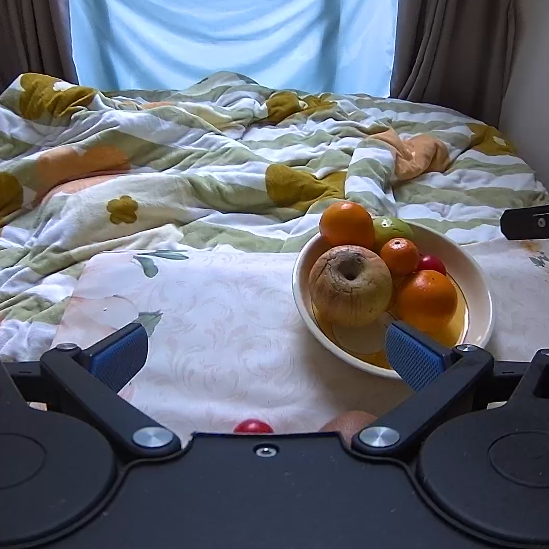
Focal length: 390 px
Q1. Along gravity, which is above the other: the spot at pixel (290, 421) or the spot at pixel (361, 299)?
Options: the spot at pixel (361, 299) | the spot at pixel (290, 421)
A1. the spot at pixel (361, 299)

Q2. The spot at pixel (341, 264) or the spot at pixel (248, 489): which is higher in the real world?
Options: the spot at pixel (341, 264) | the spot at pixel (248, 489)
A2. the spot at pixel (248, 489)

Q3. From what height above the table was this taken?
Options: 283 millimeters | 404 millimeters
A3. 283 millimeters

